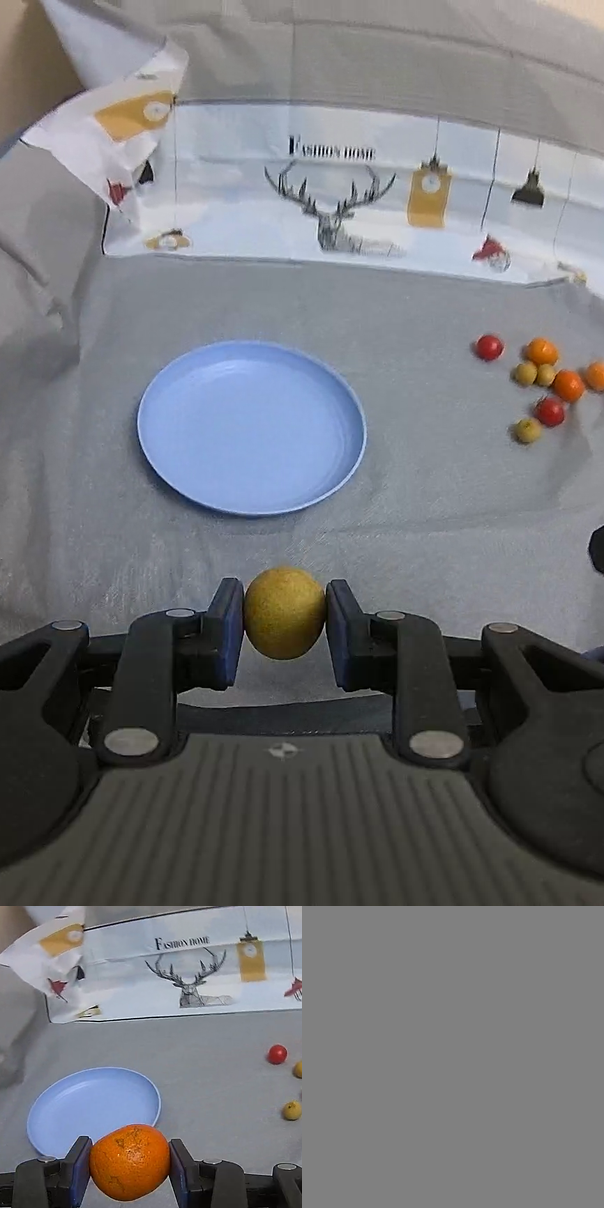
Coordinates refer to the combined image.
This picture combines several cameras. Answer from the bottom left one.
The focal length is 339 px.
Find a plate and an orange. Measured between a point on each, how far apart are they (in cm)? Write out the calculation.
Plate: at (60, 1098), depth ≈ 53.4 cm
Orange: at (129, 1161), depth ≈ 11.7 cm
Offset in the image plane ≈ 11.4 cm
Depth offset = 53.4 − 11.7 = 41.7 cm
Straight-line distance = √(offset in the image plane² + depth offset²) = √(11.4² + 41.7²) = 43.2 cm
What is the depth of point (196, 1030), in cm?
63.4
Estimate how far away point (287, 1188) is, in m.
0.076
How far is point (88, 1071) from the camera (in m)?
0.550
